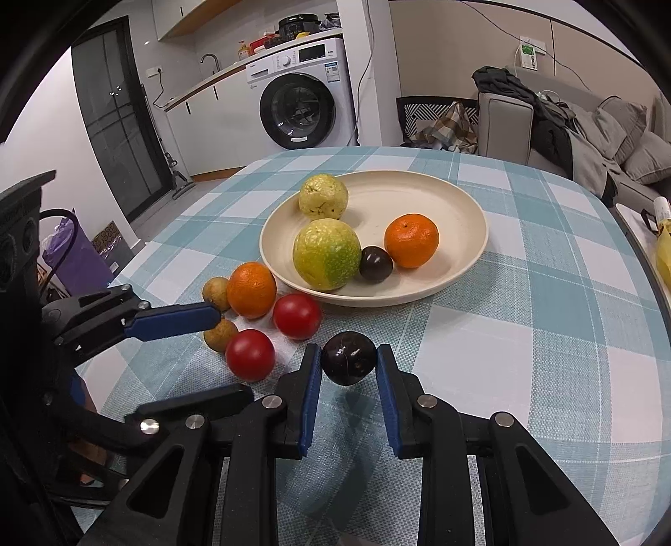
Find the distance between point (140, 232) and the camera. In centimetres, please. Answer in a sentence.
The distance between the lens and point (140, 232) is 153.9 centimetres.
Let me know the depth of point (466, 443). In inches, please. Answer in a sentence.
Along the camera's viewing axis, point (466, 443) is 2.5 inches out.
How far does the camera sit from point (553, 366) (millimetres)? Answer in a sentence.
The estimated depth of point (553, 366) from the camera is 120 millimetres.
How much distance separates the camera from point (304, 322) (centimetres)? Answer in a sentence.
The distance between the lens and point (304, 322) is 15.1 centimetres.
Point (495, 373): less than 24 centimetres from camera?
Yes.
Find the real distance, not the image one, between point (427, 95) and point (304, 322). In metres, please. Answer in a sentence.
The distance from point (427, 95) to point (304, 322) is 1.785 metres.
